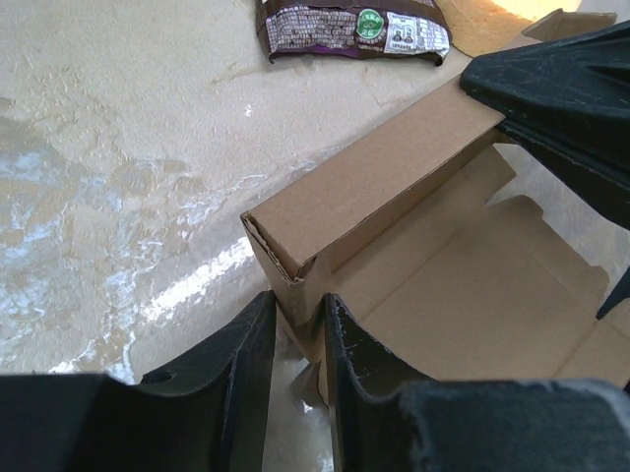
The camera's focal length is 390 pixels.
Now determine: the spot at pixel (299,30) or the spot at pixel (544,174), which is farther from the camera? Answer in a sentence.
The spot at pixel (544,174) is the more distant one.
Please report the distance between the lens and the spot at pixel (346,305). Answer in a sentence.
The spot at pixel (346,305) sits about 0.17 metres away.
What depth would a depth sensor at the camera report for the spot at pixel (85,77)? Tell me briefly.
0.18 metres.
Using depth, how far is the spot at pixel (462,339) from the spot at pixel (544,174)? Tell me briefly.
Roughly 0.14 metres.
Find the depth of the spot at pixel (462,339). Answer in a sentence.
The spot at pixel (462,339) sits about 0.17 metres away.
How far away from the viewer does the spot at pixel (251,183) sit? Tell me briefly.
Roughly 0.19 metres.
